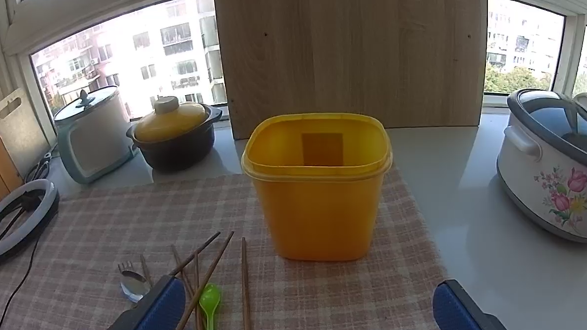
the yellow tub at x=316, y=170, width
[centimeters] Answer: Around 11.9 cm, I'd say.
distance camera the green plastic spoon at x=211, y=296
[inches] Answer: 12.1 in.
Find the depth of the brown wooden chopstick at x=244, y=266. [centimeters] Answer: Around 35.5 cm.
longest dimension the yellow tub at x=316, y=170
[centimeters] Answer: 17.0 cm end to end.
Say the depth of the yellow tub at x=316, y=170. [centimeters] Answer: Looks like 26.2 cm.
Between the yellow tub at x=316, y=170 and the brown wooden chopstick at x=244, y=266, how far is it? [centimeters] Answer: I get 16.6 cm.
